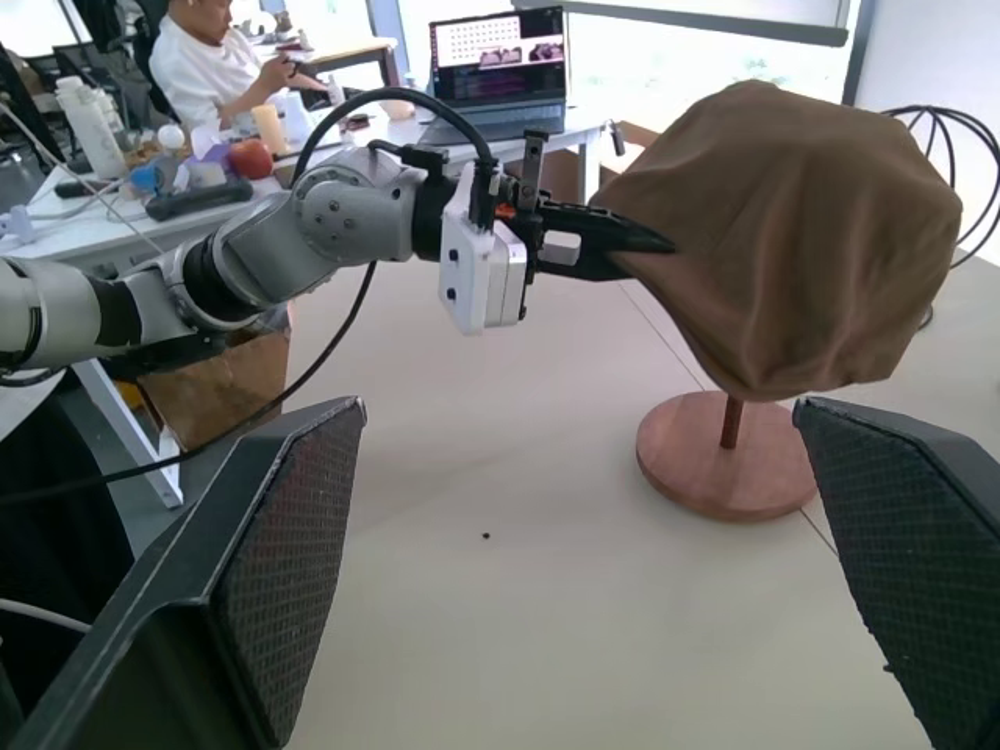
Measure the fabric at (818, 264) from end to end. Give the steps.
True span ≈ 19.5 cm
Edges: (689, 111), (898, 360)
Apparent span = √((898 − 689)² + (360 − 111)²) = 325 px
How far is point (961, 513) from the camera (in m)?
0.067
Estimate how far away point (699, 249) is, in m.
0.351
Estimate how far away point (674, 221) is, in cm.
35.4
